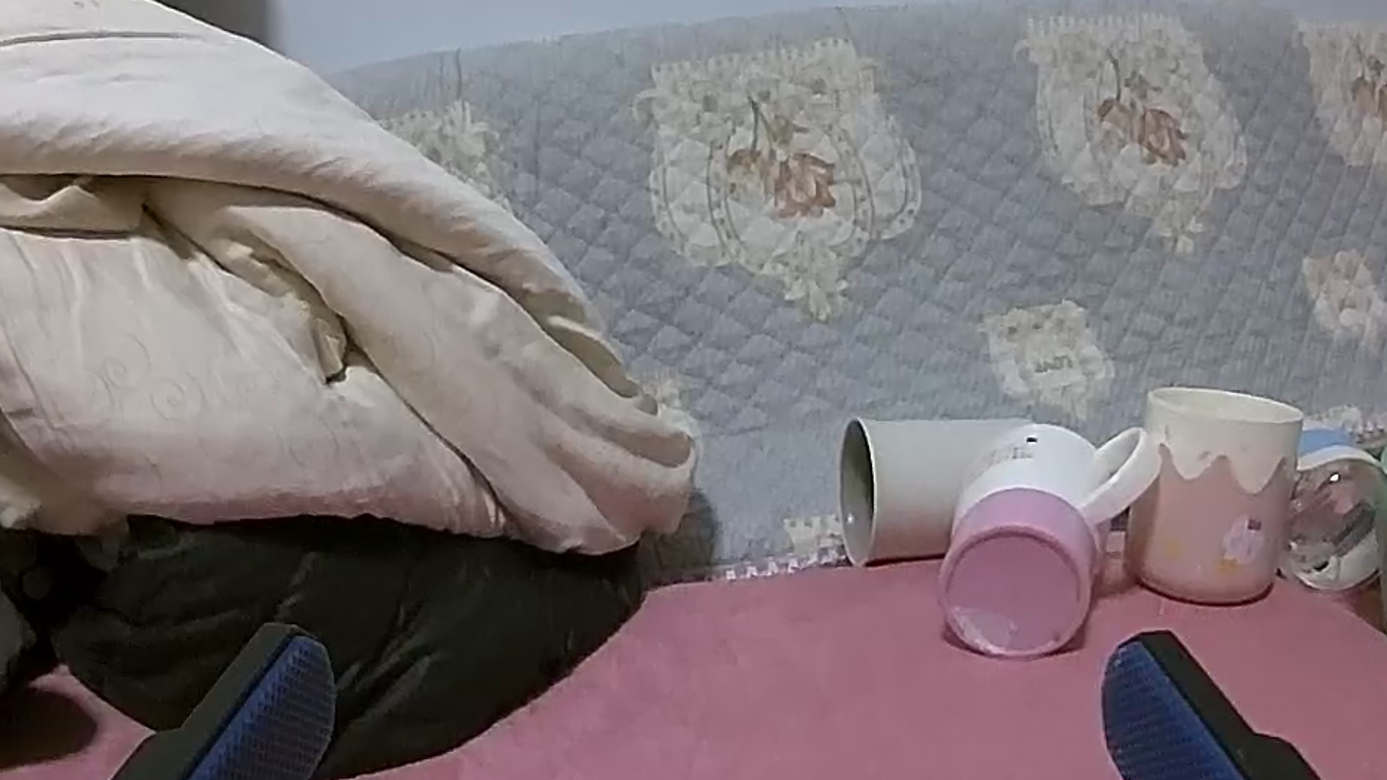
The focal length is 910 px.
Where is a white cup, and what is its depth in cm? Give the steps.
Pixel: (901, 473)
Edges: (931, 420), (931, 556)
Size in the image = 556 − 420 = 136 px
True size ≈ 7.1 cm
Depth = focal length × true size / size in the image = 910 × 7.1 / 136 = 47.5 cm
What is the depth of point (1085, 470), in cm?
38.8
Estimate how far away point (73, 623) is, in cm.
29.8
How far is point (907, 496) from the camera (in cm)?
45.1
